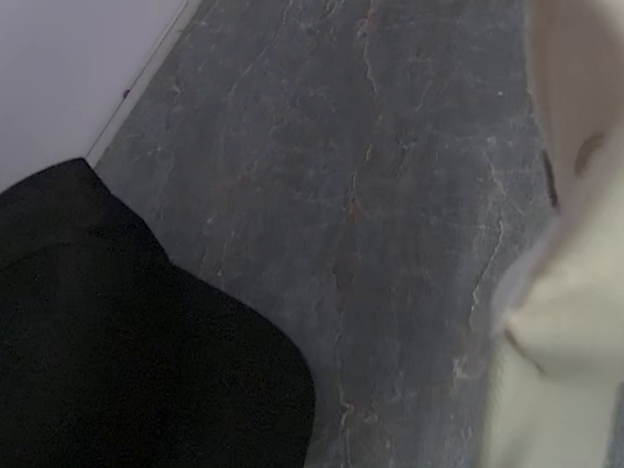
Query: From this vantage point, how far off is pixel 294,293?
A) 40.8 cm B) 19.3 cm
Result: A
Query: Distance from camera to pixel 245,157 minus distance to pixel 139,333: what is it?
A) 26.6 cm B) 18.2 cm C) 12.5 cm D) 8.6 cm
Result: C
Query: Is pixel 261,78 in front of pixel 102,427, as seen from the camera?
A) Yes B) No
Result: B
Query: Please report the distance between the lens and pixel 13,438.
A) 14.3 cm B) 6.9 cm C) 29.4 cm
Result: C
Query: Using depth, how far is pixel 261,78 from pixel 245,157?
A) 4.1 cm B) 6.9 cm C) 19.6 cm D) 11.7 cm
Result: B
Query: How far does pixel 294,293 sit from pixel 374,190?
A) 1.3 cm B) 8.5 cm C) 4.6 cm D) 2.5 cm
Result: B
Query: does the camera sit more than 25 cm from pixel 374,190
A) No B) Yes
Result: B
